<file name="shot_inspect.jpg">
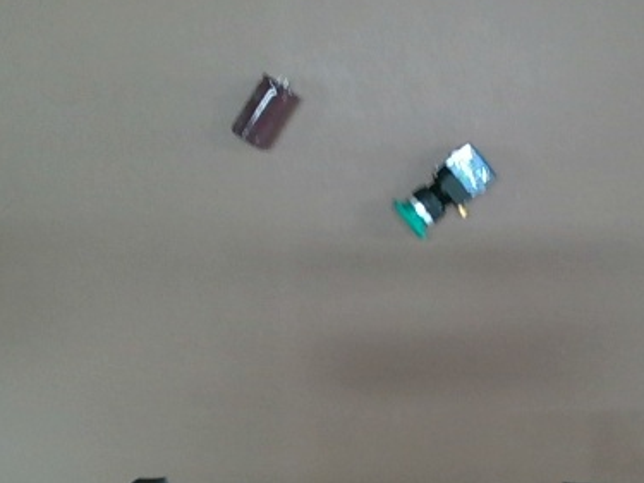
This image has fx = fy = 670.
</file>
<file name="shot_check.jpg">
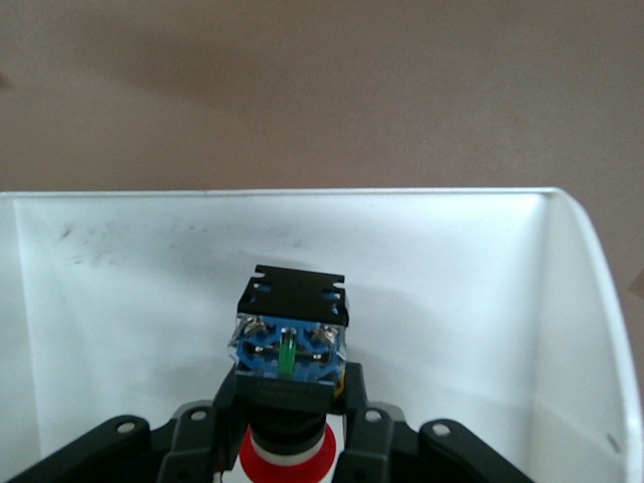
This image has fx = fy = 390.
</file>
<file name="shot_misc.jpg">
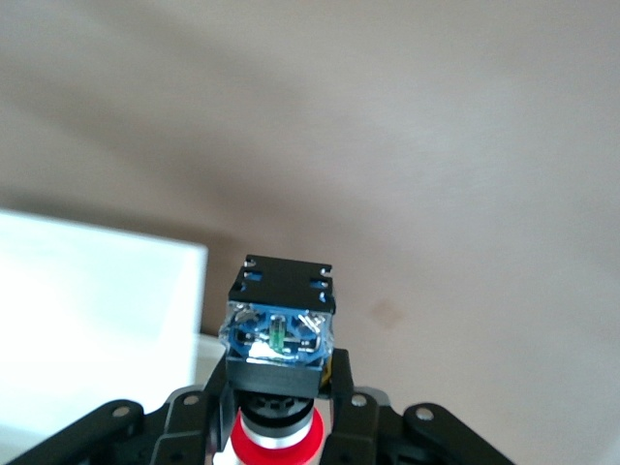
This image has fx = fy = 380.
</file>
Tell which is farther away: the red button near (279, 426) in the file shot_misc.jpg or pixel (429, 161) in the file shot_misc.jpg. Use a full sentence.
From the camera's viewpoint, the farther of the red button near (279, 426) in the file shot_misc.jpg and pixel (429, 161) in the file shot_misc.jpg is pixel (429, 161) in the file shot_misc.jpg.

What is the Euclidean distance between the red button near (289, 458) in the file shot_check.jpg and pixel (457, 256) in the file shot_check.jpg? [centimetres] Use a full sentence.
The estimated distance from pixel (457, 256) in the file shot_check.jpg to the red button near (289, 458) in the file shot_check.jpg is 10.1 centimetres.

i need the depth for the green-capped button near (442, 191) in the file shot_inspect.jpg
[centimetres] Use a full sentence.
Relative to the camera, the green-capped button near (442, 191) in the file shot_inspect.jpg sits at a depth of 50.7 centimetres.

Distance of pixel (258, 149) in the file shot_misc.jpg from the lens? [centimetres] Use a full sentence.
From the lens, pixel (258, 149) in the file shot_misc.jpg is about 37.3 centimetres away.

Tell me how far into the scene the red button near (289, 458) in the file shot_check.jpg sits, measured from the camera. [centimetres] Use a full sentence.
The z-distance from the camera to the red button near (289, 458) in the file shot_check.jpg is 13.5 centimetres.

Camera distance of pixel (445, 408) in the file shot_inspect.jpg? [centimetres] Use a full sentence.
Measured from the camera, pixel (445, 408) in the file shot_inspect.jpg is 55.5 centimetres away.

